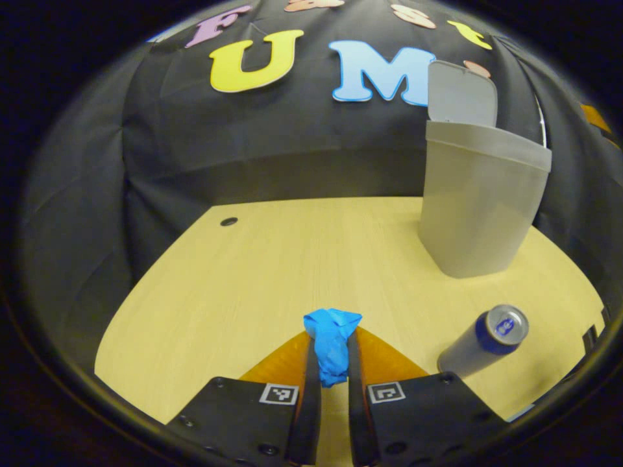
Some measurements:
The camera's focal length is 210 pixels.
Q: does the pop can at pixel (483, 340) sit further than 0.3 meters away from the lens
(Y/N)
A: N
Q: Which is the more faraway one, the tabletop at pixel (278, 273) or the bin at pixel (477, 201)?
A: tabletop
